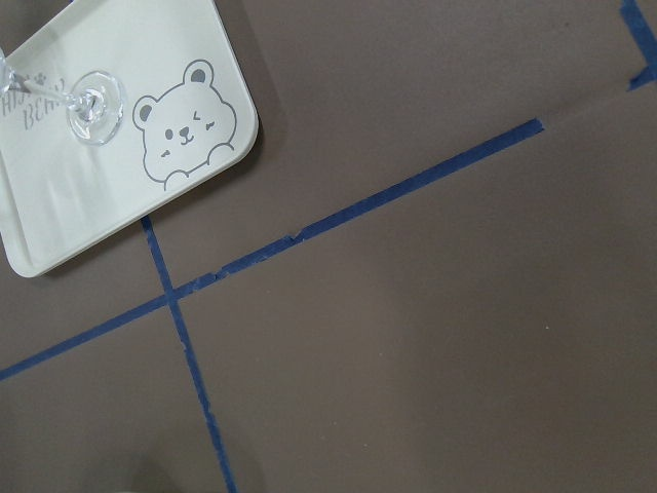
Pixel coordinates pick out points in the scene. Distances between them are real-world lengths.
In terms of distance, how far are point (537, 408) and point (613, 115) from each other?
0.194m

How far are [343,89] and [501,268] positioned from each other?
0.176 m

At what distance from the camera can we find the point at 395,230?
348 millimetres

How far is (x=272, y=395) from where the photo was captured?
383 millimetres

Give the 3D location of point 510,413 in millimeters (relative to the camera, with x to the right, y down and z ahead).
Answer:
(121, 113, 318)

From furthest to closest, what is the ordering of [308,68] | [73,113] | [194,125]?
[73,113], [194,125], [308,68]

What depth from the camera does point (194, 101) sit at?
16.15 inches

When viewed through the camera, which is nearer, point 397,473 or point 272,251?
point 397,473

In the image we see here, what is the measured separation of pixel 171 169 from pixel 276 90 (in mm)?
117

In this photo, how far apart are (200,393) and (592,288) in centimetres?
31.4

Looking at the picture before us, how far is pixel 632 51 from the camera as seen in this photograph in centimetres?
29.4

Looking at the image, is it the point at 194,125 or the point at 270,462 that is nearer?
the point at 270,462

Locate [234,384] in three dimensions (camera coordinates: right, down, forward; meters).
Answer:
(-0.079, 0.116, 0.396)

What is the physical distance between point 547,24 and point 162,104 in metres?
0.313

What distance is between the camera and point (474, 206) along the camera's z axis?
32.7 centimetres

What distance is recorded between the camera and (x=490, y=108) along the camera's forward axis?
0.324 m

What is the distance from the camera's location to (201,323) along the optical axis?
0.408 meters

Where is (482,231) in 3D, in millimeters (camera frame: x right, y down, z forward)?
(105, -9, 325)

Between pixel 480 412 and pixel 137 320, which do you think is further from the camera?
pixel 137 320

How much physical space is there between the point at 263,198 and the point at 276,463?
21.4 cm

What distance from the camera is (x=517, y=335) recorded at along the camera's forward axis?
0.317m

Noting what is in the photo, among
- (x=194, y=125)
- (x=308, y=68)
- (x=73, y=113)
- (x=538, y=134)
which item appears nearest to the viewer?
(x=538, y=134)

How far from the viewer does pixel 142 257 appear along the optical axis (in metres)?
0.432
